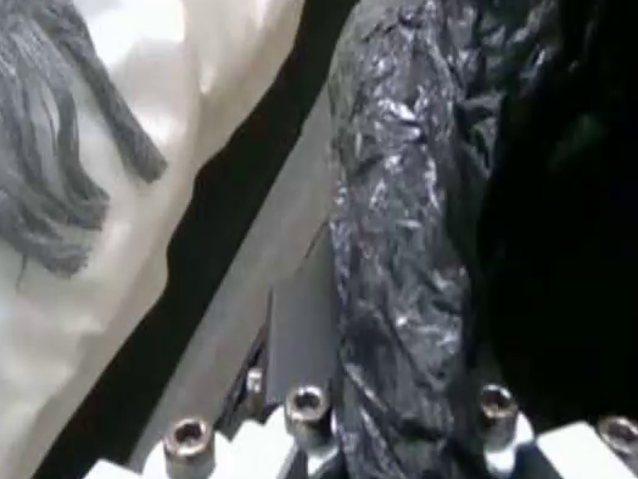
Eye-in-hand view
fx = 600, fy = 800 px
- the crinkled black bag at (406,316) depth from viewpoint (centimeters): 10.0
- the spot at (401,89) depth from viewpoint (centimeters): 11.8
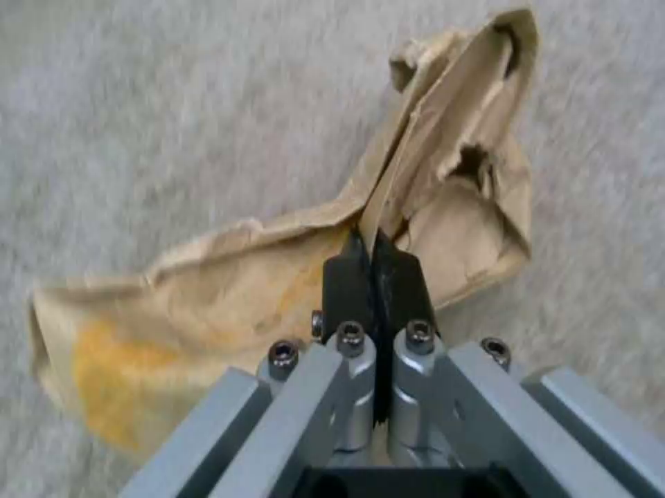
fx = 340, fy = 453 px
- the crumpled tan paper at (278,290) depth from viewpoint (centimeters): 14.0
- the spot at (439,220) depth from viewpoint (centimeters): 14.3
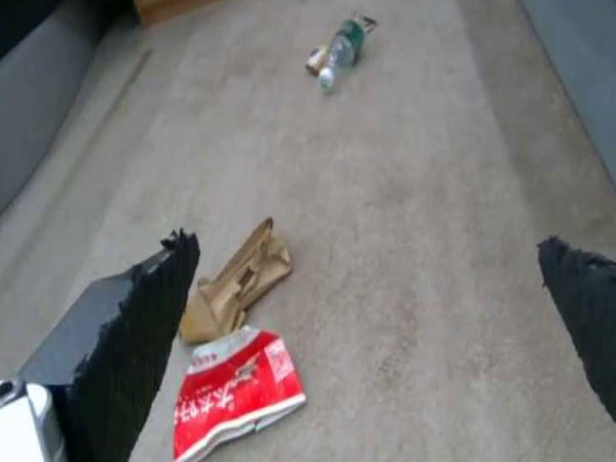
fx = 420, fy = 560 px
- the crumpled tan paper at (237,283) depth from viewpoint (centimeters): 60.0
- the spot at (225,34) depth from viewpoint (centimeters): 132.2
